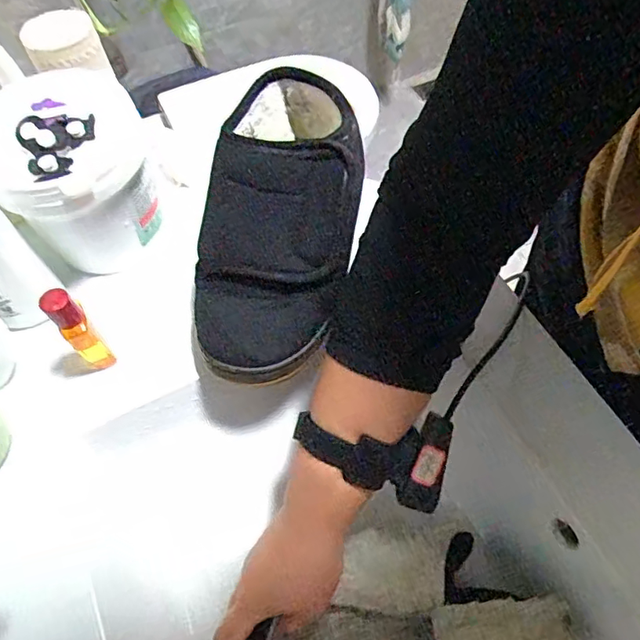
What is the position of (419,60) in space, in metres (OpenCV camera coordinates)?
(0.313, -0.819, 1.655)

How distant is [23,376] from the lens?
425 millimetres

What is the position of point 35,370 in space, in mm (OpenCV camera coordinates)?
(-233, 42, 430)

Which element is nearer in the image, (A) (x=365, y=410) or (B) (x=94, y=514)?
(A) (x=365, y=410)

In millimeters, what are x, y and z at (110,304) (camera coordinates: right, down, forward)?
(-190, -14, 474)

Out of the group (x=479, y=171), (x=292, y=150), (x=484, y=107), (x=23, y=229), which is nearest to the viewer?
(x=484, y=107)

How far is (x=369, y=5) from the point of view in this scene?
4.777ft

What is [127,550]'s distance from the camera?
0.43 metres

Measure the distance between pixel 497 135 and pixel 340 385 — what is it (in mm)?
195

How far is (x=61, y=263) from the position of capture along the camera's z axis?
0.49m

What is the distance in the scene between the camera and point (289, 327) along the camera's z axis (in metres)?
0.40

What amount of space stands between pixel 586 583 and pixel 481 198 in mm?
287

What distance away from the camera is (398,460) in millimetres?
368

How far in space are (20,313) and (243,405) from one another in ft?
0.66

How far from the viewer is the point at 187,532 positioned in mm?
456

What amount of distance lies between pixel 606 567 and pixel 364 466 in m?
0.19

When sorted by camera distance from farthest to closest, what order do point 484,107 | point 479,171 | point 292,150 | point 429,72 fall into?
point 429,72, point 292,150, point 479,171, point 484,107

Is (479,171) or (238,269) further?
(238,269)

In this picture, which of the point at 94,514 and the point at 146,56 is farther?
the point at 146,56

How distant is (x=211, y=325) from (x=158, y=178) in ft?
3.22

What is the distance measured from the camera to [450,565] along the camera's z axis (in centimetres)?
40.5

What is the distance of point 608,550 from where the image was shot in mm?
383

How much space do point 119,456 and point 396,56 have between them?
147.3 centimetres
